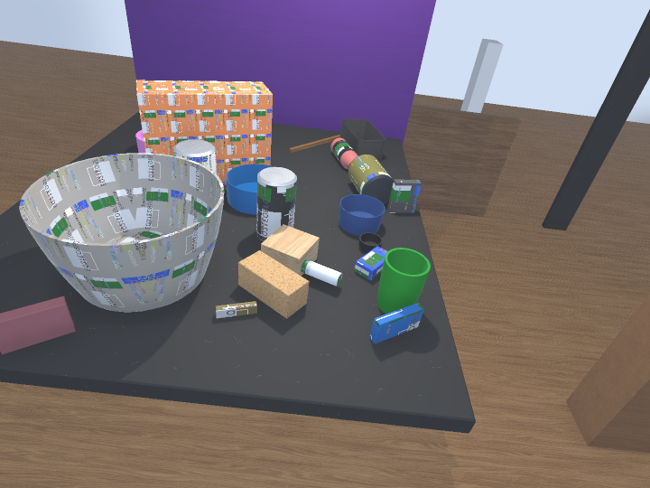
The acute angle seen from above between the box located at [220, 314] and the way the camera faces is 69°.
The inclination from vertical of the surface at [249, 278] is 0°.
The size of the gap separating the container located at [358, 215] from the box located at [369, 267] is 0.06 m.
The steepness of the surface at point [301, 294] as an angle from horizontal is 89°.
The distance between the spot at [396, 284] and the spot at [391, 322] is 0.05 m.
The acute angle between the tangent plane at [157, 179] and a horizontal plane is 79°.
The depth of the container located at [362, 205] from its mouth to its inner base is 0.04 m.
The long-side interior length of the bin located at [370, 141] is 0.15 m.
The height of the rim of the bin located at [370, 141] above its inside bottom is 0.06 m.
